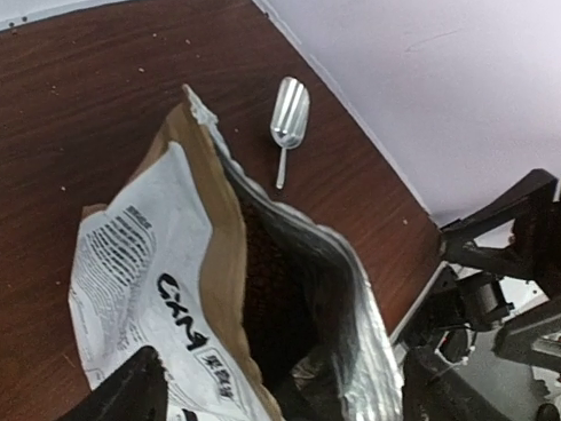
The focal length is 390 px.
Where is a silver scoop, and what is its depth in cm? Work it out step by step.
Position in the image: (290, 119)
Edge pixels: (276, 184), (298, 81)
Apparent size = sqrt((298 - 276)^2 + (184 - 81)^2) = 105 px
True size: about 16.5 cm
Distance = focal length * true size / apparent size = 390 * 16.5 / 105 = 61.3 cm
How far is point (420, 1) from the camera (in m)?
0.60
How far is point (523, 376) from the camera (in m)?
0.61
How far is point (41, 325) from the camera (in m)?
0.32
